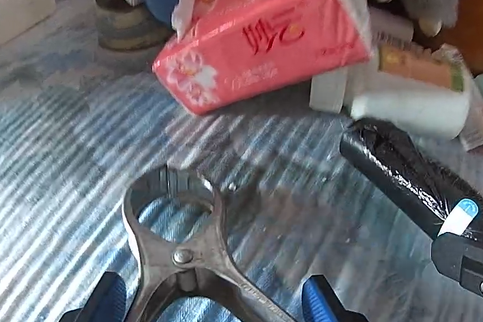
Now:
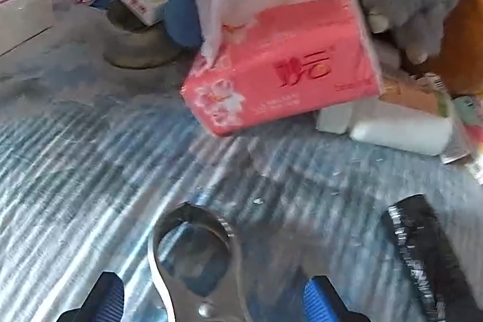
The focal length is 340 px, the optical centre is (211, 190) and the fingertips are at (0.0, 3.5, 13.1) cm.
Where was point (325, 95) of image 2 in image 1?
[305, 62]
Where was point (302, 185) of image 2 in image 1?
[287, 169]
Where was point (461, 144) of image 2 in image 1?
out of view
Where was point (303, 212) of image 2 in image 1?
[285, 200]
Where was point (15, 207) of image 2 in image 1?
out of view
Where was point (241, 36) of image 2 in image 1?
[213, 5]
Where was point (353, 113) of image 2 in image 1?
[348, 87]
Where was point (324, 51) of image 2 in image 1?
[294, 9]
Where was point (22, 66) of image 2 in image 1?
[21, 53]
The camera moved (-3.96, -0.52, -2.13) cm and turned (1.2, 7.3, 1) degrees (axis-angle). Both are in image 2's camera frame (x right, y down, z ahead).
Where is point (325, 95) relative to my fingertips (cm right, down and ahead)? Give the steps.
Match in image 1: (305, 62)
Lens distortion: large, but it mostly cancels out here
With the camera's turn undone = (305, 62) rotated by (-1.2, -7.3, -1) degrees = (257, 72)
Parallax in x = 257 - 325 = -68 px
Pixels from centre = 257 - 211 = 46 px
Depth = (focal length * move right - pixels from centre * move ahead) / parallax = (340 * (-3.96) - 46 * (-2.13)) / (-68) = (-1346.4 - (-97.98)) / (-68) = -1248.42 / (-68) = 18.4 cm
Right of the camera: about 6.7 cm
Down from the camera: about -5.5 cm
Offset = (right, down, depth) - fingertips = (6.7, -5.5, 18.4) - (0.0, 3.5, 13.1) = (6.7, -9.0, 5.3) cm
Would the fingertips close on that exact spot? no
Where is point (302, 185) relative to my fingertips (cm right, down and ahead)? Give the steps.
Match in image 1: (287, 169)
Lens distortion: small
With the camera's turn undone = (287, 169) rotated by (-1.2, -7.3, -1) degrees = (242, 176)
Parallax in x = 242 - 302 = -60 px
Pixels from centre = 242 - 211 = 31 px
Depth = (focal length * move right - pixels from centre * move ahead) / parallax = (340 * (-3.96) - 31 * (-2.13)) / (-60) = (-1346.4 - (-66.03)) / (-60) = -1280.37 / (-60) = 21.3 cm
Right of the camera: about 5.9 cm
Down from the camera: about -0.4 cm
Offset = (right, down, depth) - fingertips = (5.9, -0.4, 21.3) - (0.0, 3.5, 13.1) = (5.9, -3.9, 8.2) cm
Would the fingertips close on that exact spot? no
